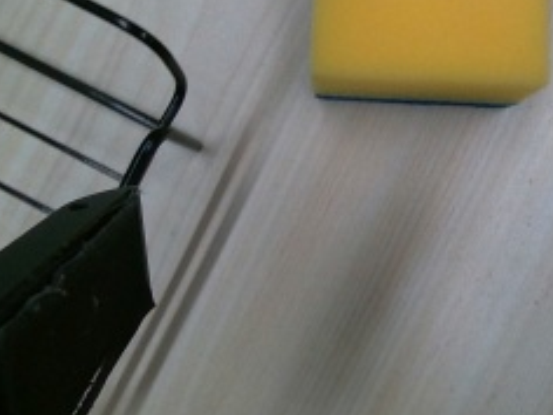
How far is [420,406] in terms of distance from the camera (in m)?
0.170

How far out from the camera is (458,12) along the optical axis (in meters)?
0.136

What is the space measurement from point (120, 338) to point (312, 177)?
103 mm

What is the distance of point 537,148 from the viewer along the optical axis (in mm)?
164

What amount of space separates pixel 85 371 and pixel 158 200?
11.2 cm

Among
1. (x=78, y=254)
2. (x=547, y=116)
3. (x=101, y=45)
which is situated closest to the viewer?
(x=78, y=254)

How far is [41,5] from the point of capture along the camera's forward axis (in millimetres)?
191

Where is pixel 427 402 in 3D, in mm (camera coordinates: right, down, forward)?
(51, 66, 170)

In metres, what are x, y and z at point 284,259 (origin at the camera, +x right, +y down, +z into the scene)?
(0.003, 0.018, 0.177)

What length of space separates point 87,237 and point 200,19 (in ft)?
0.411

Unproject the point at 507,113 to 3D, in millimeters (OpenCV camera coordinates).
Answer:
(80, -32, 166)

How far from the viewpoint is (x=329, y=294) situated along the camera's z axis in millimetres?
175

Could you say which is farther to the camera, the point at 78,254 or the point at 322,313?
the point at 322,313

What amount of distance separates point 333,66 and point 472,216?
2.81 inches

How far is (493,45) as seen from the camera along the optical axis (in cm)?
13.4

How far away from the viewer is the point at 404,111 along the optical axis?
171mm

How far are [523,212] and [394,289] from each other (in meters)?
0.052

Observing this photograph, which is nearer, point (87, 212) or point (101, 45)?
point (87, 212)

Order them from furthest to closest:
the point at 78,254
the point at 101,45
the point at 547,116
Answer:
1. the point at 101,45
2. the point at 547,116
3. the point at 78,254

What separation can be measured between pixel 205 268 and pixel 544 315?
0.386 feet

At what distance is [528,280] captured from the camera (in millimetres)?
165

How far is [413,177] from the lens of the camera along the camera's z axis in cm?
17.1

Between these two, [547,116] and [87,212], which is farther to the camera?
[547,116]
